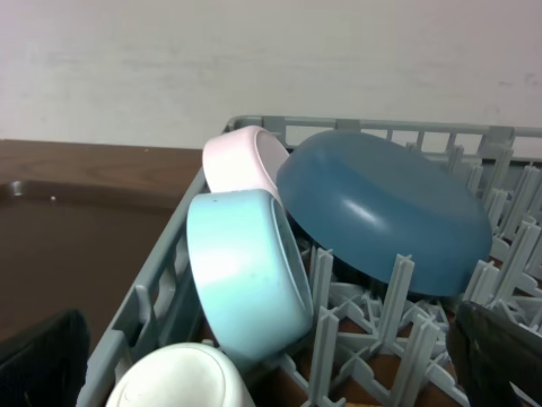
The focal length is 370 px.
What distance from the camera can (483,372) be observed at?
0.084 m

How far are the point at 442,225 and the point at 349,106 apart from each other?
34.2 centimetres

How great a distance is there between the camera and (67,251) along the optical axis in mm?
386

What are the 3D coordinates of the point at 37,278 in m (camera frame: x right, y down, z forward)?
(-0.226, 0.073, 0.349)

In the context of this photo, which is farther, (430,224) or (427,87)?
(427,87)

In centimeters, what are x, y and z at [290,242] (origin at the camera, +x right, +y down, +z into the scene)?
(1.3, 2.7, 25.1)

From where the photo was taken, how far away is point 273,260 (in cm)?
20.5

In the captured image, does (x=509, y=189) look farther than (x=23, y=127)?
No

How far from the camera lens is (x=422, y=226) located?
0.269 metres

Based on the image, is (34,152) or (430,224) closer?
(430,224)

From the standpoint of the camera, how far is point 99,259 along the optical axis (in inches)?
14.80

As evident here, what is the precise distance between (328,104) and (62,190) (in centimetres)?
40.4

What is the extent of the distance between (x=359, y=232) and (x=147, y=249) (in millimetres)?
235

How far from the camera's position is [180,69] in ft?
1.877

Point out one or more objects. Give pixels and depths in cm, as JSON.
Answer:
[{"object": "cup", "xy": [182, 379], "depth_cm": 15.8}]

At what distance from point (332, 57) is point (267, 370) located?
17.55 inches

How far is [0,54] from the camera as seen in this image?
590mm

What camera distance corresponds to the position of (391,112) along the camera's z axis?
571 millimetres
